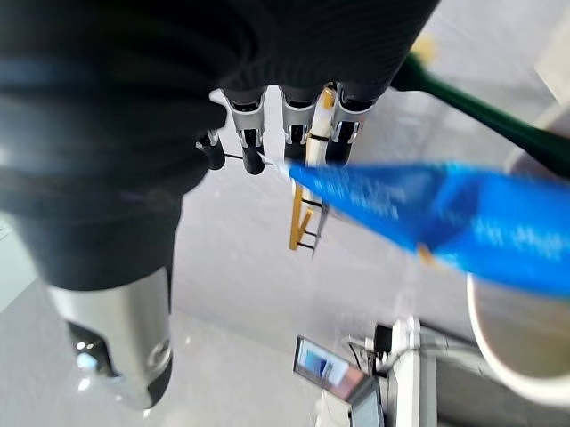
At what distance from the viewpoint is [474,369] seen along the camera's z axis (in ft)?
2.234

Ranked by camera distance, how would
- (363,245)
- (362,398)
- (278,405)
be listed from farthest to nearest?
(278,405) → (362,398) → (363,245)

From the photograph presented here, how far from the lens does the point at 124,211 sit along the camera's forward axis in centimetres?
8.8

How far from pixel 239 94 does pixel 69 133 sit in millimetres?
98

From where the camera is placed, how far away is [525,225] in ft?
0.368

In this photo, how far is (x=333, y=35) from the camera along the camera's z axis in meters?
0.080

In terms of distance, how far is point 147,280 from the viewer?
0.377 ft

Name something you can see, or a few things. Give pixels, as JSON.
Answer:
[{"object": "green brush", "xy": [473, 102]}, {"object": "paste tube", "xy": [427, 213]}]

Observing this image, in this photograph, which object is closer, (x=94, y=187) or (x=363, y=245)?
(x=94, y=187)

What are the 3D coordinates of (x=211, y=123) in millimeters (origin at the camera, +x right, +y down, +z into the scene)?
(-22, -37, 99)

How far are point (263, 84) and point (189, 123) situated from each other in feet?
0.142

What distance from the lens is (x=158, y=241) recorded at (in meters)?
0.107

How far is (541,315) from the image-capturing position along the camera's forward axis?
19.1cm

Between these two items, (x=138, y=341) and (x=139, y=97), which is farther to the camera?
(x=138, y=341)

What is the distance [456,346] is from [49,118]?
0.901 m

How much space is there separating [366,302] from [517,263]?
74.3cm

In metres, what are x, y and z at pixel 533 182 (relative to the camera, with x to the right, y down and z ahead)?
(0.111, -0.019, 0.119)

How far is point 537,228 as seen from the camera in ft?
0.362
